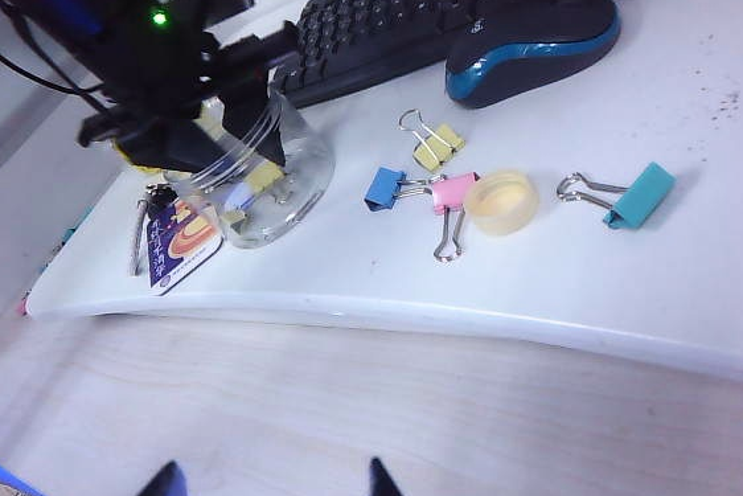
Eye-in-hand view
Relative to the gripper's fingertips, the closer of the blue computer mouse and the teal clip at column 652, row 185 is the teal clip.
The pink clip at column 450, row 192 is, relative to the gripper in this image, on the right.
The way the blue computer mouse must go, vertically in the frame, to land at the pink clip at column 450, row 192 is down.
